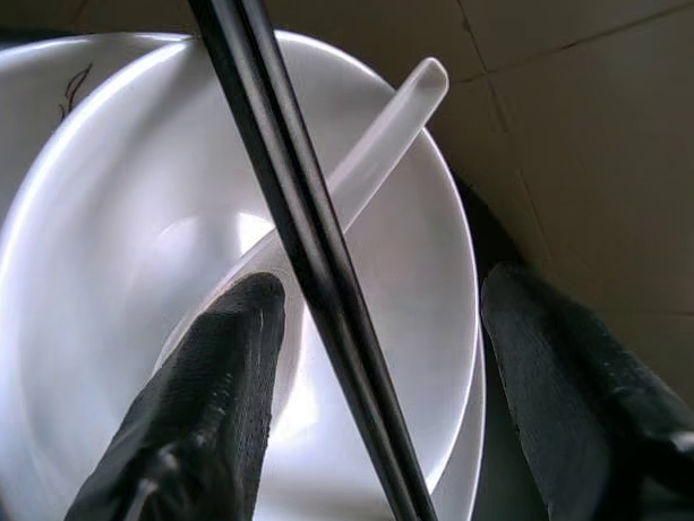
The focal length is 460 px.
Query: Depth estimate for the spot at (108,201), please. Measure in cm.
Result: It's roughly 11.5 cm from the lens.
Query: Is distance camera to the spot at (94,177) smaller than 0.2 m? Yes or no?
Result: Yes.
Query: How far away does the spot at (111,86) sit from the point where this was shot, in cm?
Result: Roughly 9.4 cm.
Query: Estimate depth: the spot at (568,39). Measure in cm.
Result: It's about 24.5 cm away.
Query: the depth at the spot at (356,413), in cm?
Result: Its depth is about 11.4 cm.
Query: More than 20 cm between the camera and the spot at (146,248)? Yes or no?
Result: No.
